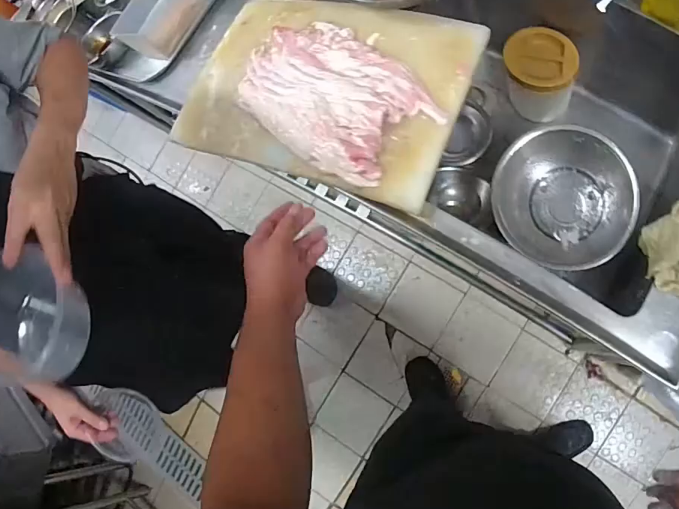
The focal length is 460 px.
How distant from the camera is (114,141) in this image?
1.972 meters

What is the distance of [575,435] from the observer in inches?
45.10

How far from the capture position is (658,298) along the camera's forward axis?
0.472 m

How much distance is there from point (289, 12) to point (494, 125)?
1.479ft

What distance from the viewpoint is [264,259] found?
0.490 metres

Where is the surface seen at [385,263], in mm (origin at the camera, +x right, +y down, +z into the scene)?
(146, 28, 1455)

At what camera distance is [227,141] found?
0.694 m

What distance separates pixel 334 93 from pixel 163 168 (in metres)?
1.449

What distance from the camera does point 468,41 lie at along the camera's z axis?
607mm

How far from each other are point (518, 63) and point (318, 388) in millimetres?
1113

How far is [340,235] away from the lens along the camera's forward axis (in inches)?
59.41

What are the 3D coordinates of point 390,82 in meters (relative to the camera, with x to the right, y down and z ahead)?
(0.066, -0.238, 0.605)

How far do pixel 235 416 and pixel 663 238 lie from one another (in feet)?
1.729

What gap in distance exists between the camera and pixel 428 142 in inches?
23.07

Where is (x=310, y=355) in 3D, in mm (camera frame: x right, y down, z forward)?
(-98, 326, 1482)

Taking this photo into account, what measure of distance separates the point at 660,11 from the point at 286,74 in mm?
597

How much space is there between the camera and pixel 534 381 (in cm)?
122.7
